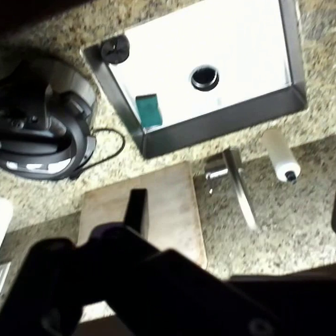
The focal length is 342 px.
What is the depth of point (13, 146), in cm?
70.2
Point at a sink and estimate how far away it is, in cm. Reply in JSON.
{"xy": [219, 112], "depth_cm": 116.1}
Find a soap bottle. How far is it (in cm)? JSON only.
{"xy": [282, 156], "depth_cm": 97.2}
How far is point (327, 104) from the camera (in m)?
1.01
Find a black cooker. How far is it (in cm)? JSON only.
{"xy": [34, 126], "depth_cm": 68.8}
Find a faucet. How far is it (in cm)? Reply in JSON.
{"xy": [240, 191], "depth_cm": 75.8}
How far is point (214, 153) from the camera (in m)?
1.10
